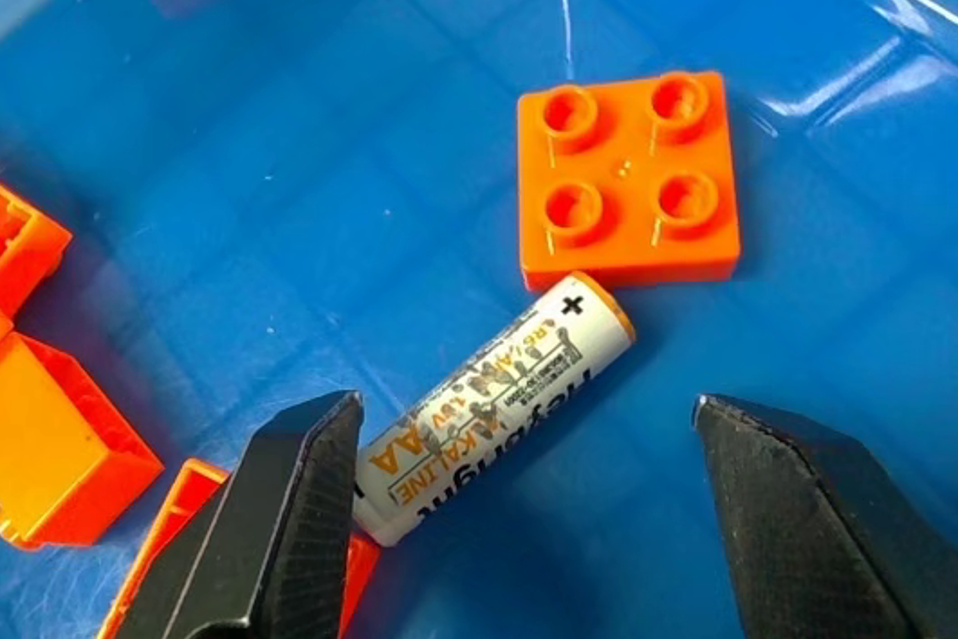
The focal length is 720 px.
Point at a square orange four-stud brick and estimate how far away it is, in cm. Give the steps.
Pixel: (626, 179)
Endpoints: (518, 190), (734, 173)
Apparent size = sqrt((734 - 518)**2 + (190 - 173)**2) = 217 px
Actual size ~ 3.2 cm
Distance = focal length * actual size / apparent size = 720 * 3.2 / 217 = 10.6 cm
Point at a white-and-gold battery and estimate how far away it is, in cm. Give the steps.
Pixel: (491, 410)
Endpoints: (453, 374), (511, 443)
Apparent size = sqrt((511 - 453)**2 + (443 - 374)**2) = 90 px
Actual size ~ 1.3 cm
Distance = focal length * actual size / apparent size = 720 * 1.3 / 90 = 10.4 cm
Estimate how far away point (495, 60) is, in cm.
13.1
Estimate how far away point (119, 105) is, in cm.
15.0
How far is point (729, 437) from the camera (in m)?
0.09
